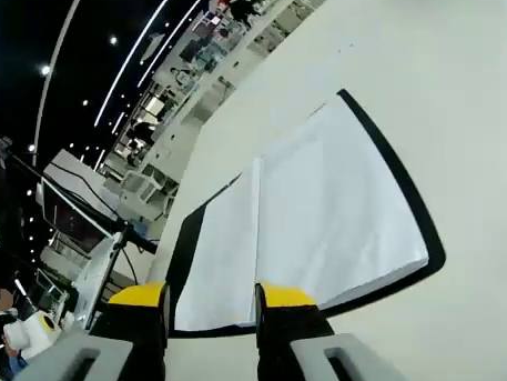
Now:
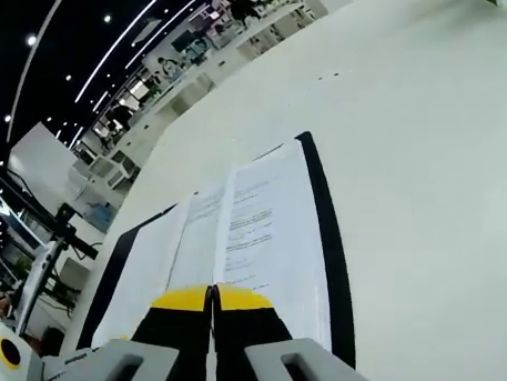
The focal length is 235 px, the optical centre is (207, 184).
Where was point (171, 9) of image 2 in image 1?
[171, 22]
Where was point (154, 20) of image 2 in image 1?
[158, 35]
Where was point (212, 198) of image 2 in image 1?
[281, 155]
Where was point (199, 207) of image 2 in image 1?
[270, 166]
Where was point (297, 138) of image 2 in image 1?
[338, 94]
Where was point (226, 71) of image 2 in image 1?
[243, 70]
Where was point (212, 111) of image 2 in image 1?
[247, 100]
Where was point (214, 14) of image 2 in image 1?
[215, 20]
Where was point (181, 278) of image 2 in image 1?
[273, 215]
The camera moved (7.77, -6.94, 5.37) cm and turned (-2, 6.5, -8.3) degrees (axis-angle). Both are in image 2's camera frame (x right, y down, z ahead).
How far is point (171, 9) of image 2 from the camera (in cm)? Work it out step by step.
In image 1: (171, 22)
Lens distortion: too large to triangulate
Depth by eye ≈ 509.2 cm
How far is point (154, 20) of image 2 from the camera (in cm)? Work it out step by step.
In image 1: (158, 35)
Lens distortion: too large to triangulate
Depth by eye ≈ 518.8 cm
